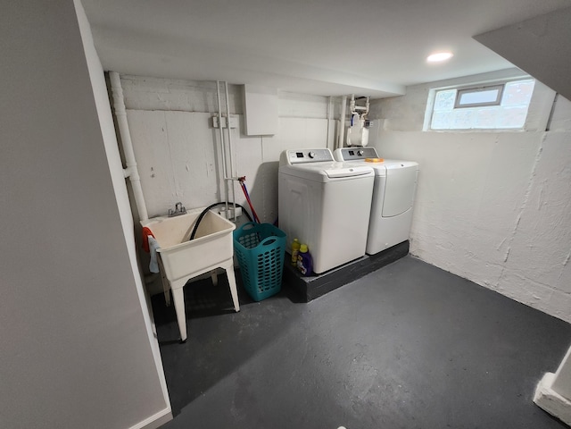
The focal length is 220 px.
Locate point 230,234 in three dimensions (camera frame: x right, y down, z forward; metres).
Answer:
(-0.39, 0.14, 1.58)

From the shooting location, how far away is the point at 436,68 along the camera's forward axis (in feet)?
5.56

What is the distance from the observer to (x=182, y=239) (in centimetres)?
186

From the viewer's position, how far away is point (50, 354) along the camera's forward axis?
0.80 meters

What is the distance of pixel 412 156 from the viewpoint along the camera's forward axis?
2.40m

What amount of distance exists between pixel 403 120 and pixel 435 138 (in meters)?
0.42

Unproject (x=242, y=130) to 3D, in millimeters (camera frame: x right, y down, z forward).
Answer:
(-404, -779, 2092)

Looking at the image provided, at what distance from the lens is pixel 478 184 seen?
6.39 feet

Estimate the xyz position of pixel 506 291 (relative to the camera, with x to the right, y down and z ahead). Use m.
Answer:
(1.90, 0.67, 1.93)

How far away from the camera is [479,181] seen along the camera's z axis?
1.94 metres

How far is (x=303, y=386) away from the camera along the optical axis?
1252 millimetres

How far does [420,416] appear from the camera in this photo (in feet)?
3.69

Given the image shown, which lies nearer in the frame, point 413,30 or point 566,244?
point 413,30

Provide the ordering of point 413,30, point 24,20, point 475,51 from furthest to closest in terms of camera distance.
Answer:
point 475,51
point 413,30
point 24,20

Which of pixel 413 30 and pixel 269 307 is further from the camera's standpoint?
pixel 269 307

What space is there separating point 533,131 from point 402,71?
1.03 meters

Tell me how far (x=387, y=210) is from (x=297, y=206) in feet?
2.84

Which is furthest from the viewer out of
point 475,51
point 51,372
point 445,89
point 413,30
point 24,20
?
point 445,89

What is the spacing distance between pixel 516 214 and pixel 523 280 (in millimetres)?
547

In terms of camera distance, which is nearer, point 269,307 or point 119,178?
point 119,178

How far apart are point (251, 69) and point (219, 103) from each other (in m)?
0.50

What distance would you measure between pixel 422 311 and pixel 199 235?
1.93 meters

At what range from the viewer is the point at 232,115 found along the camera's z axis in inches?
78.9
